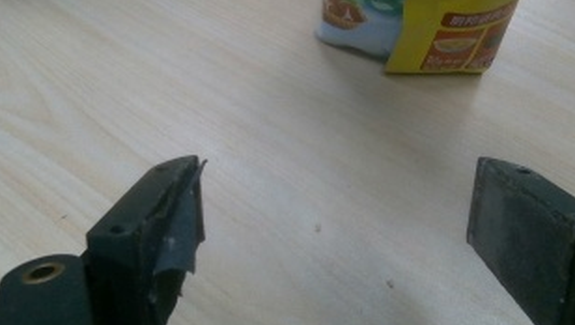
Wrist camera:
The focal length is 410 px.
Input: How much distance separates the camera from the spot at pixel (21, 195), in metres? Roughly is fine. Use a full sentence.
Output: The camera is separated from the spot at pixel (21, 195) by 0.15 metres.
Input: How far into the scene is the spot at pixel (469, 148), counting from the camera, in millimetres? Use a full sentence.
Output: The camera sees the spot at pixel (469, 148) at a depth of 157 millimetres.
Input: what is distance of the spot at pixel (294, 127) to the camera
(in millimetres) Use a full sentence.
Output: The spot at pixel (294, 127) has a depth from the camera of 164 millimetres.
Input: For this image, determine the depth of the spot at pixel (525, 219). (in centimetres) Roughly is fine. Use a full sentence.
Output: In this image, the depth of the spot at pixel (525, 219) is roughly 8 centimetres.
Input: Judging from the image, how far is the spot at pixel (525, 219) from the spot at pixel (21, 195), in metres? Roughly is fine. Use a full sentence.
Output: The 3D distance between the spot at pixel (525, 219) and the spot at pixel (21, 195) comes to 0.16 metres.
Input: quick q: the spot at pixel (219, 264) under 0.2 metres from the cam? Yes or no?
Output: Yes
